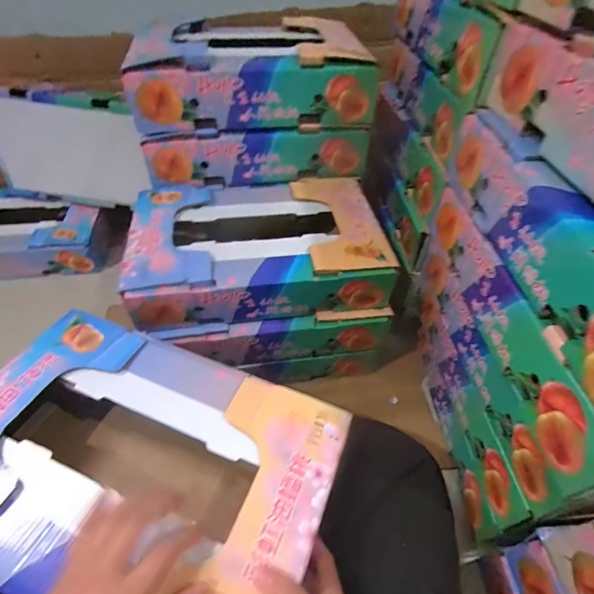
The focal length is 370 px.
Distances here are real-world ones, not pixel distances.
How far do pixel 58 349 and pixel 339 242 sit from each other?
15.94 inches

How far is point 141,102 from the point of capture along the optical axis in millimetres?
560

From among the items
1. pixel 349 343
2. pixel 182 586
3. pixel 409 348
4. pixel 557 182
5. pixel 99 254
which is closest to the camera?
pixel 182 586

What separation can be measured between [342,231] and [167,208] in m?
0.287

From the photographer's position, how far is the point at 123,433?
475 millimetres

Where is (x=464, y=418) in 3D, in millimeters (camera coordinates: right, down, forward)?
(260, 188, 577)

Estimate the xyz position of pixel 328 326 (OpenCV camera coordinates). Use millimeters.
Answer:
(53, 48, 613)

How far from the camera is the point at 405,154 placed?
70.2 centimetres

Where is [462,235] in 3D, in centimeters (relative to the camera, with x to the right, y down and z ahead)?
(22.4, -8.4, 50.5)

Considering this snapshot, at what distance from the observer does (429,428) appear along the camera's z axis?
67.3 cm

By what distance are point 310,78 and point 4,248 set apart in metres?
0.737

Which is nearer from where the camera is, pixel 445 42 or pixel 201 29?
pixel 445 42

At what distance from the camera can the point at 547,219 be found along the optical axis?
350 mm

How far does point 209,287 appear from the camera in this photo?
0.517 metres

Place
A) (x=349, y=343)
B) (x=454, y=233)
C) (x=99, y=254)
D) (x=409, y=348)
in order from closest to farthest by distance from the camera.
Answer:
(x=454, y=233) → (x=349, y=343) → (x=409, y=348) → (x=99, y=254)

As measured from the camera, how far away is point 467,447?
580 mm

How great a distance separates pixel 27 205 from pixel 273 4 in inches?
27.17

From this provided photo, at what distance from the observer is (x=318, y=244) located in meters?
0.573

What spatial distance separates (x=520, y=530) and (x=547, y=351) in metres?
0.246

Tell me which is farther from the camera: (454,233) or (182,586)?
(454,233)

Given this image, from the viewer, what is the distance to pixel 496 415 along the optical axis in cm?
48.3

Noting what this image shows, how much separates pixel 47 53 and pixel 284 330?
89.8 cm

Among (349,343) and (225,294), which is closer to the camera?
(225,294)
